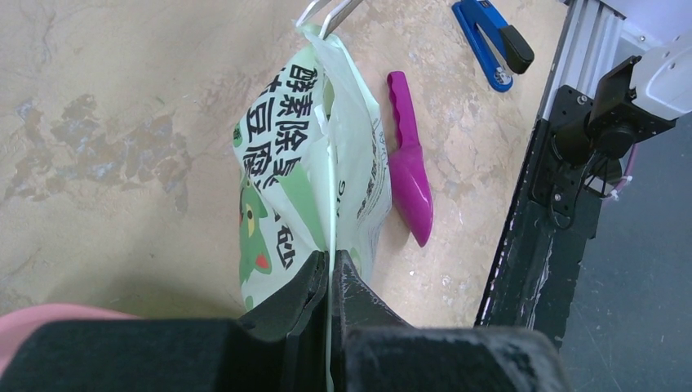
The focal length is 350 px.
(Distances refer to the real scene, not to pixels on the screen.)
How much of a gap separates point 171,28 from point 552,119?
1.740 feet

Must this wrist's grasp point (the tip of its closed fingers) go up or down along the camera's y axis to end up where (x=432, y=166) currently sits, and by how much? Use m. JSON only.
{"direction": "up", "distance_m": 0.068}

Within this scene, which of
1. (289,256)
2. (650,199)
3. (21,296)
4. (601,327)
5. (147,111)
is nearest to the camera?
(289,256)

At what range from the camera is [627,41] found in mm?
588

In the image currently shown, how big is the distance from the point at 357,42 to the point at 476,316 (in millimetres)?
390

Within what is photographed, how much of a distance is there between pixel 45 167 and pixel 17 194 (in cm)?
3.5

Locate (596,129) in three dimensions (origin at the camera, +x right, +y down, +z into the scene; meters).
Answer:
(0.290, -0.082, 0.409)

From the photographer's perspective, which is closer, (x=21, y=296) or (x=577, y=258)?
(x=21, y=296)

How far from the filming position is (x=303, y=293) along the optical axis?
0.310ft

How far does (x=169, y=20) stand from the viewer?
42.6 cm

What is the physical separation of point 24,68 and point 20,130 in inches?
2.84

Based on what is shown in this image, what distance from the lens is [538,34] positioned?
0.557 meters

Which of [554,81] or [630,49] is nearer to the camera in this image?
[554,81]

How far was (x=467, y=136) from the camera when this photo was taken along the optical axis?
1.586ft

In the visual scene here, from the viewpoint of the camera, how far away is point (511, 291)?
1.448 ft

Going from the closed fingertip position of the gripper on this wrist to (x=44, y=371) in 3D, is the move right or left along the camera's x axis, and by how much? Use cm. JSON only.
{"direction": "left", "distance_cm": 1.9}

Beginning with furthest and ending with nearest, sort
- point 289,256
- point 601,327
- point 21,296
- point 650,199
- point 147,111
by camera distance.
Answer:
point 650,199 > point 601,327 > point 147,111 > point 21,296 > point 289,256

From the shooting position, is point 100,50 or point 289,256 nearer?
point 289,256

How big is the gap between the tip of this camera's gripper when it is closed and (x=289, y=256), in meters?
0.034

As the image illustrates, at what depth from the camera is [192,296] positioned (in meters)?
0.364

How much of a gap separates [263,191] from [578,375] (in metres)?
0.469

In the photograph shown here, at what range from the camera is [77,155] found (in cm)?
37.0

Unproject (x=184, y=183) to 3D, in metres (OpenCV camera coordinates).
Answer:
(-0.186, -0.018, 0.388)

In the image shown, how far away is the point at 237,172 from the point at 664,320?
0.600 m

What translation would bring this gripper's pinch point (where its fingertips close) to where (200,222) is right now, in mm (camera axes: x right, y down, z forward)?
(-157, 0, 234)

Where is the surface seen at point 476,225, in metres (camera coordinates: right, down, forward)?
(0.163, 0.035, 0.456)

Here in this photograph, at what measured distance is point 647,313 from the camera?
474 millimetres
